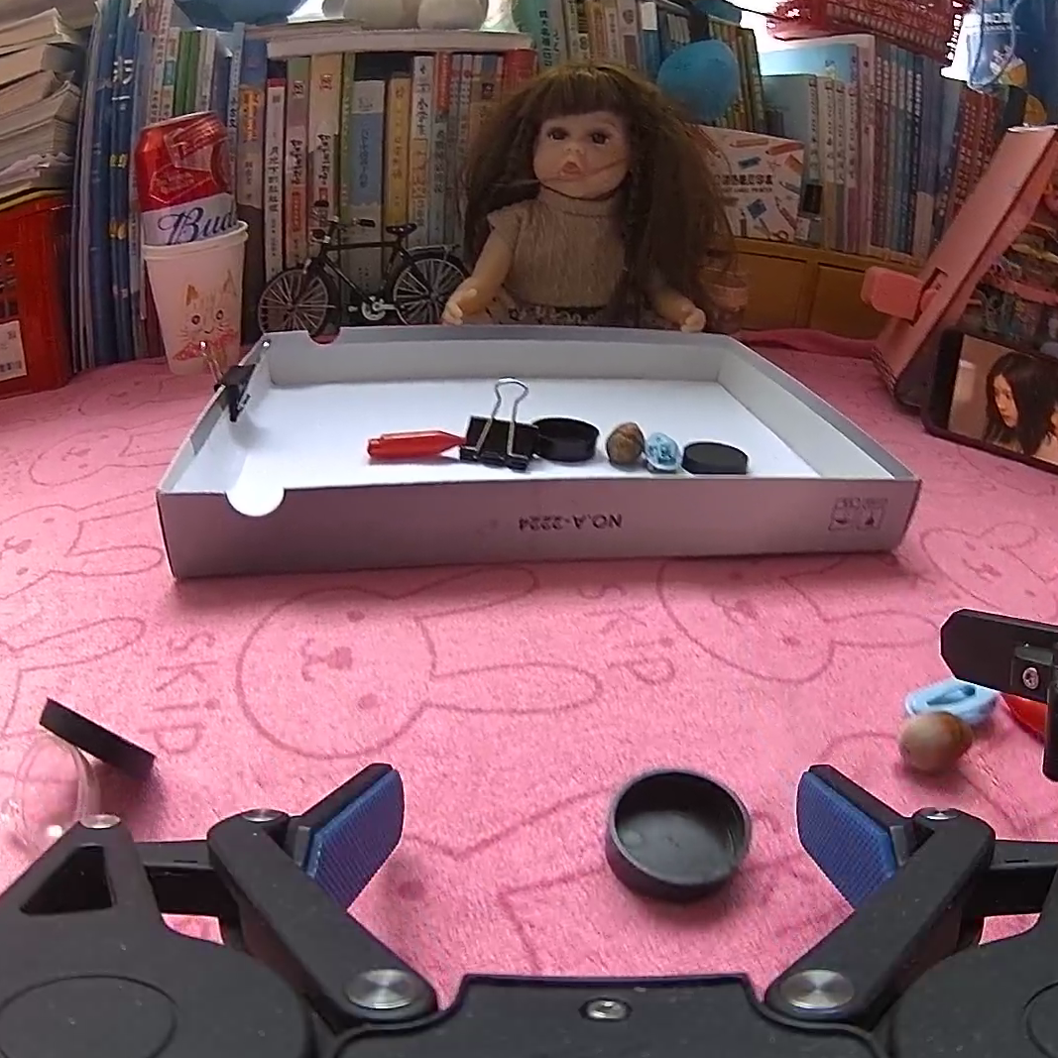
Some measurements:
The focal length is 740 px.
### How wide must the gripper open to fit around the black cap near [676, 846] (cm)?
3

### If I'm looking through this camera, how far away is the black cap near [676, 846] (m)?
0.17

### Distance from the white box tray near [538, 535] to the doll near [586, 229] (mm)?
307

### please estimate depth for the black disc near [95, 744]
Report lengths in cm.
14

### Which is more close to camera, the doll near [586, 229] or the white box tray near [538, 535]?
white box tray

